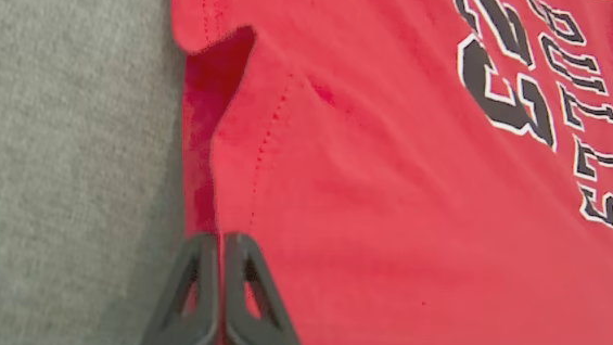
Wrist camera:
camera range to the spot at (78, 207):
12.4cm
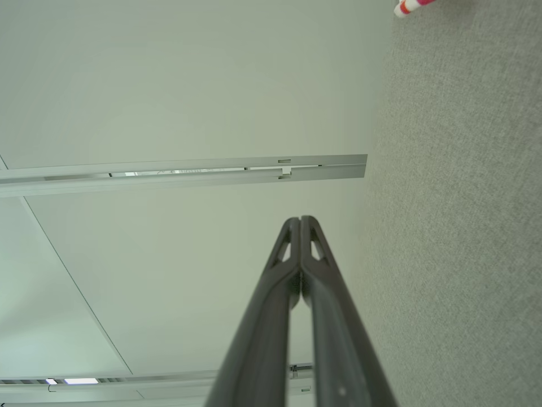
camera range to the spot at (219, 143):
74.6cm
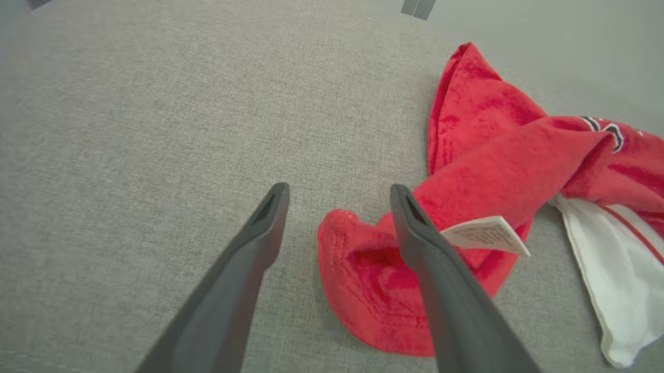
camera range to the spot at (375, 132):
19.3cm
